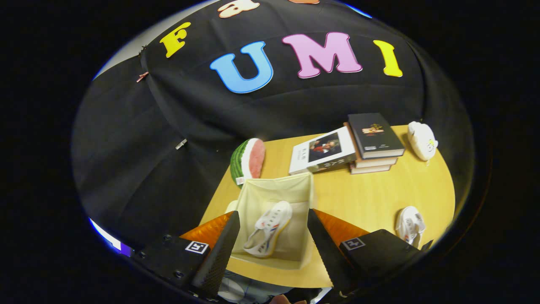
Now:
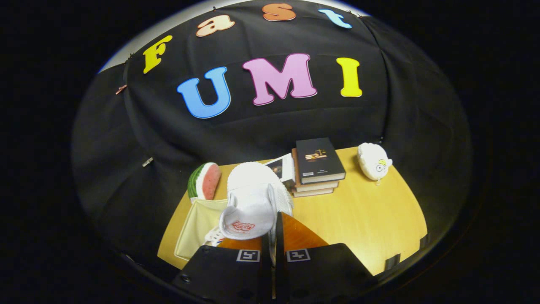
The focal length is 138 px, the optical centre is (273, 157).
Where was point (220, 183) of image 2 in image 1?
[265, 160]
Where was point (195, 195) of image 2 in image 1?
[240, 174]
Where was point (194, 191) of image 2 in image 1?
[239, 169]
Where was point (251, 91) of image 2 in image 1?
[294, 64]
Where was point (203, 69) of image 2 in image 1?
[238, 44]
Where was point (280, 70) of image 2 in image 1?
[322, 45]
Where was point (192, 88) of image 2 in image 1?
[227, 63]
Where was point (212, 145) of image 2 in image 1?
[254, 121]
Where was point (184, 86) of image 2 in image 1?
[218, 62]
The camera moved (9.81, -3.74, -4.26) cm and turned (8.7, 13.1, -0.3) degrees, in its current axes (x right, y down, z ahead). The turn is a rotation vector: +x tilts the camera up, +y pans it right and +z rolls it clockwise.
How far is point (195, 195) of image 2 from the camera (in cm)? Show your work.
Match in image 1: (240, 174)
Lens distortion: too large to triangulate
Estimated depth ≈ 53.4 cm
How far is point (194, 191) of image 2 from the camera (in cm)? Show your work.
Match in image 1: (239, 169)
Lens distortion: too large to triangulate
Estimated depth ≈ 53.8 cm
